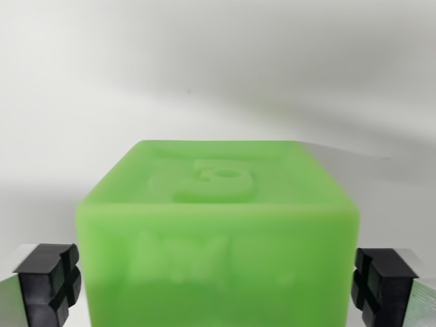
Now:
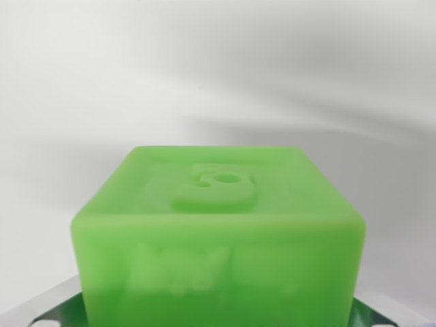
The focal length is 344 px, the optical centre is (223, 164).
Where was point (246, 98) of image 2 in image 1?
[261, 109]
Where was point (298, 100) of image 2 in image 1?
[342, 112]
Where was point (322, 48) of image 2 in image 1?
[385, 30]
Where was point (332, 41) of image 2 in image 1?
[402, 19]
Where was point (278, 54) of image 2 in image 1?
[314, 39]
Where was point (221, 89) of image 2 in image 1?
[221, 95]
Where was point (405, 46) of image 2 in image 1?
out of view
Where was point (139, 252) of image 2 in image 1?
moved
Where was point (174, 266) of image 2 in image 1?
moved
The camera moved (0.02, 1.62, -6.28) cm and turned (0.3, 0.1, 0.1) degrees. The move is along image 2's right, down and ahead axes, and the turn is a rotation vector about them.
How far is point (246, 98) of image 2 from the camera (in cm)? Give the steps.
In image 1: (261, 109)
Lens distortion: small
Corrected for the turn = (261, 109) rotated by (-0.3, -0.1, -0.1) degrees = (260, 111)
Shift in x = 260 - 246 = 14 px
Pixels from centre = 260 - 223 = 37 px
Depth = (focal length * move right - pixels from centre * move ahead) / shift = (344 * 0.02 - 37 * (-6.28)) / 14 = (6.88 - (-232.36)) / 14 = 239.24 / 14 = 17.1 cm
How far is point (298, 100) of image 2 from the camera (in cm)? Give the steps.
In image 1: (342, 112)
Lens distortion: small
Corrected for the turn = (342, 112) rotated by (-0.3, -0.1, -0.1) degrees = (341, 114)
Shift in x = 341 - 298 = 43 px
Pixels from centre = 341 - 223 = 118 px
Depth = (focal length * move right - pixels from centre * move ahead) / shift = (344 * 0.02 - 118 * (-6.28)) / 43 = (6.88 - (-741.04)) / 43 = 747.92 / 43 = 17.4 cm
